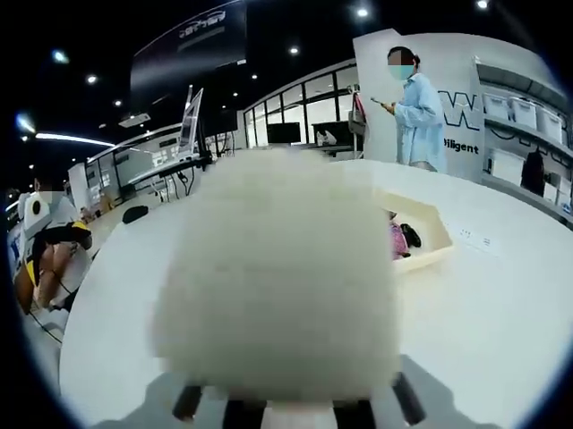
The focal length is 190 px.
Input: Please estimate how far the surface at (332,148) lies from the surface at (397,210). A rough figure will do. Tell me briefly.
Output: I'd say 2.1 meters.
Input: Please estimate how far the surface at (414,319) lies from the surface at (358,149). A rough figure will do. Tell me briefly.
Output: I'd say 2.6 meters.
Input: Please estimate how far the surface at (333,67) lies from the surface at (385,172). A rough figure will do. Tell me briefly.
Output: I'd say 3.5 meters.
Input: Let me know the depth of the surface at (414,319). A rough figure will do. Tell me briefly.
Output: Somewhere near 0.1 meters.
Input: Is the distance from the camera to the surface at (397,210) greater than the distance to the surface at (385,172)? Write 1 for yes and 0 for no.
Output: 0
Input: Of the surface at (333,67) and the surface at (332,148), is the latter farther from the camera? Write 1 for yes and 0 for no.
Output: 0
Input: Is the surface at (382,115) nearer the camera than the surface at (358,149) is? Write 1 for yes and 0 for no.
Output: 1
